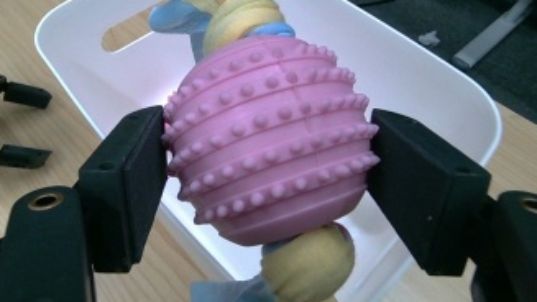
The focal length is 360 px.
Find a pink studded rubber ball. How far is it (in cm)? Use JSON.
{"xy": [270, 132], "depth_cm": 7.9}
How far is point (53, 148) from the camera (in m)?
0.351
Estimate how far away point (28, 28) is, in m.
0.448
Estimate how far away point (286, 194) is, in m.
0.077
